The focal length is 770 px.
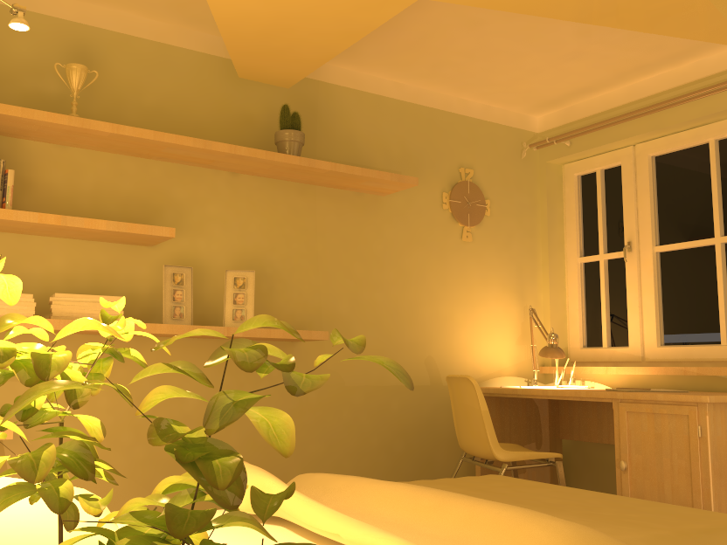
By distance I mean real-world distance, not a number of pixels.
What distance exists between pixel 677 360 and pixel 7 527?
12.0 ft

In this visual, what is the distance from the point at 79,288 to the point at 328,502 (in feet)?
5.30

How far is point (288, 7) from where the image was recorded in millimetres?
2901

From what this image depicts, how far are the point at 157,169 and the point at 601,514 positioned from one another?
2.37m

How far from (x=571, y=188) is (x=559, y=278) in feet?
1.84

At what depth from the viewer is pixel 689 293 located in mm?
4155

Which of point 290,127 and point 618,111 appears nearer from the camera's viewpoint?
point 290,127

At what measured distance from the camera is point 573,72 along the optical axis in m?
4.20

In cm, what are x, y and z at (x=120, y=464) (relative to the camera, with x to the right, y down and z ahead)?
(-103, 81, 326)

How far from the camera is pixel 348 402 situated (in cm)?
393

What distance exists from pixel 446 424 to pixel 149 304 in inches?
70.2

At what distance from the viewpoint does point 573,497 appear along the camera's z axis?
2398mm

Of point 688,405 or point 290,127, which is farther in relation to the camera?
point 290,127

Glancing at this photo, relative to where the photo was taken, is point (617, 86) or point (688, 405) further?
point (617, 86)

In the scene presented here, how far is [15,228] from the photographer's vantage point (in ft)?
9.84

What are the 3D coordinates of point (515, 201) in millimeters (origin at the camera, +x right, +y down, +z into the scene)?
(926, -434, 4750)

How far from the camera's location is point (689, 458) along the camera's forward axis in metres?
3.17

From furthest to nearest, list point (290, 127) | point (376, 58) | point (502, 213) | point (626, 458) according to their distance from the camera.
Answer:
point (502, 213) > point (376, 58) > point (290, 127) > point (626, 458)

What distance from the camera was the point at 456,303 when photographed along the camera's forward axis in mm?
4404

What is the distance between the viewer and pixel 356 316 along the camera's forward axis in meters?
4.01

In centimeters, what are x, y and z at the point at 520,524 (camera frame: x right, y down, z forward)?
(34, 55, 171)

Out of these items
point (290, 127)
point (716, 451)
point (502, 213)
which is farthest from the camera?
point (502, 213)

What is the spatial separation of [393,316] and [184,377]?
1205 millimetres
